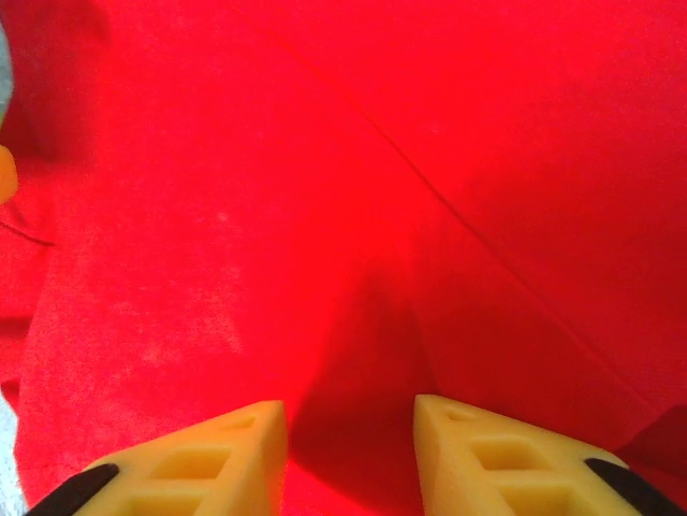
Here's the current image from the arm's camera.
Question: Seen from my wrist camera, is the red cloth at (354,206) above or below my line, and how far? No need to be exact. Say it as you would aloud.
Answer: Up thirty-nine millimetres.

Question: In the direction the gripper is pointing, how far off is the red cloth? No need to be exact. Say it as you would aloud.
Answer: Thirty-one millimetres.

